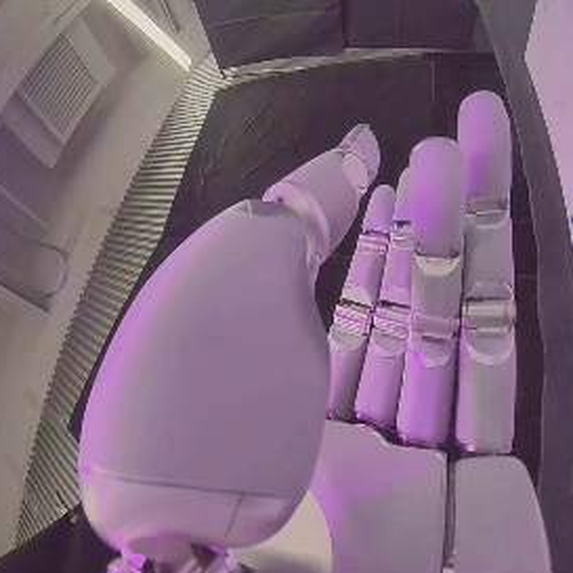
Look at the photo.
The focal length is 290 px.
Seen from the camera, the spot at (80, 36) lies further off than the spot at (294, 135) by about 0.3 m.
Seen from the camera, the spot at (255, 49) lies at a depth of 1.2 m.
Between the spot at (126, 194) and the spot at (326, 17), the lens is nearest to the spot at (326, 17).
